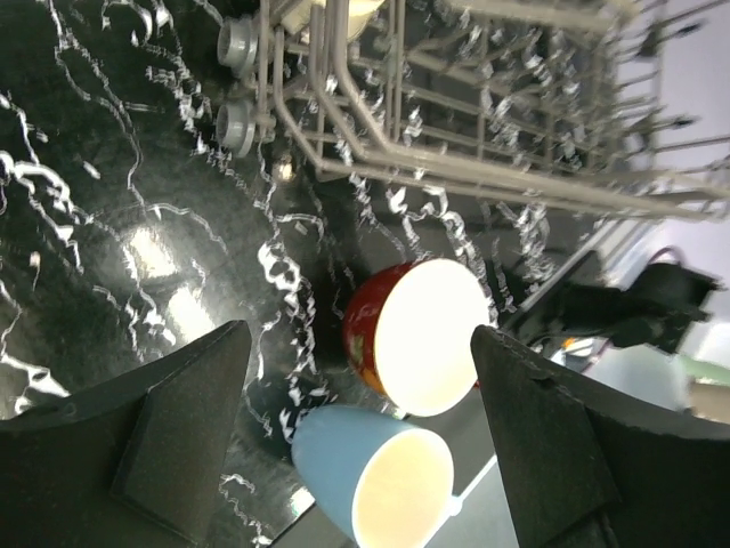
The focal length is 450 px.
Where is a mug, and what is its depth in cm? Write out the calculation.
Location: (412, 319)
Edges: (396, 405), (431, 259)
Size in the image = √((431 − 396)² + (405 − 259)²) = 150 px
Actual size ≈ 10.2 cm
Depth = focal length × actual size / size in the image = 450 × 10.2 / 150 = 30.6 cm
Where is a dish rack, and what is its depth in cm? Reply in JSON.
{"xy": [497, 102], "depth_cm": 46.7}
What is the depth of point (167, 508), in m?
0.090
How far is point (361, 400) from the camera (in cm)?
38.2
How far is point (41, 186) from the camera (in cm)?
24.6
